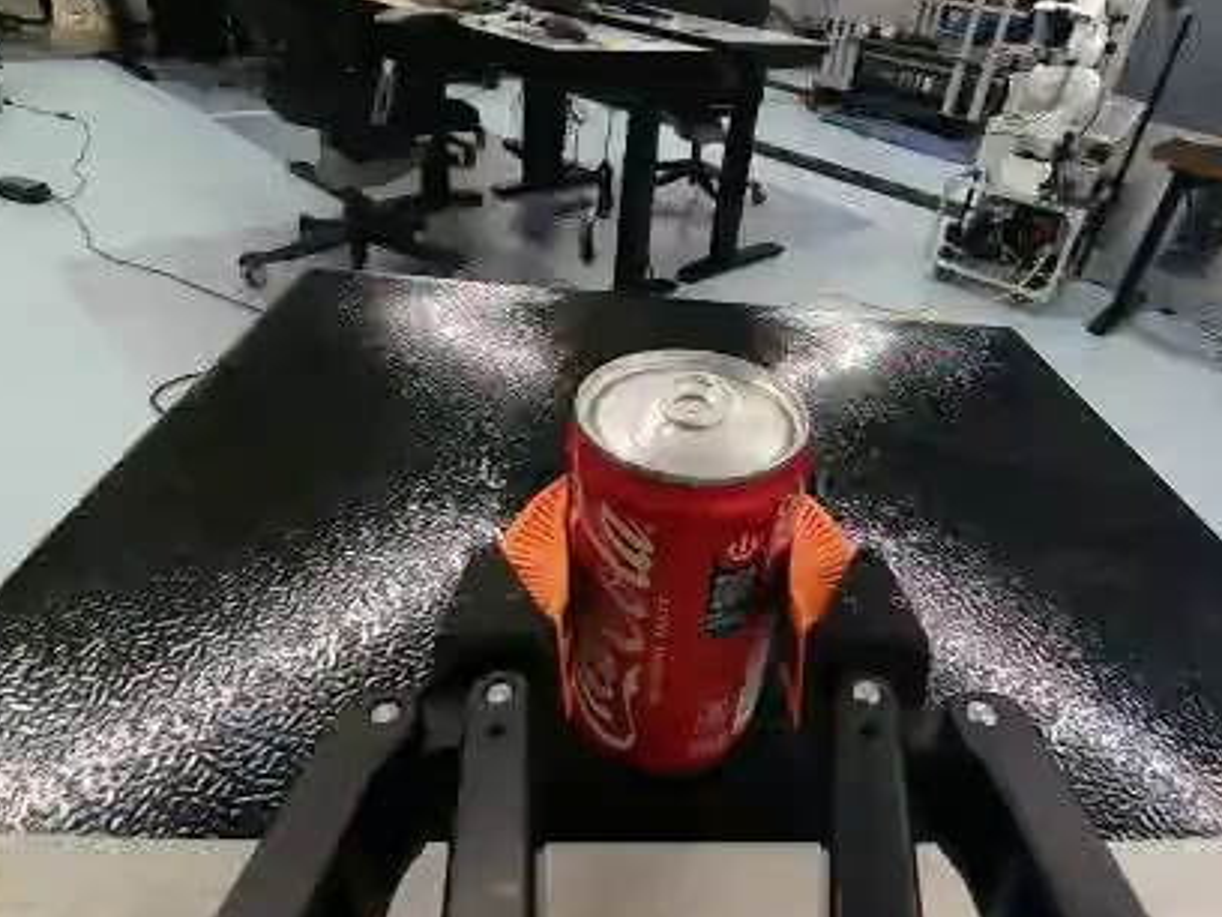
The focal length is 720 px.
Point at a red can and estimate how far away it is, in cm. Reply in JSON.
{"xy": [687, 582], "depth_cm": 15.6}
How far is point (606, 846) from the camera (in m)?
0.184
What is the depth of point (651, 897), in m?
0.176
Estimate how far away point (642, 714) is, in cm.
18.0
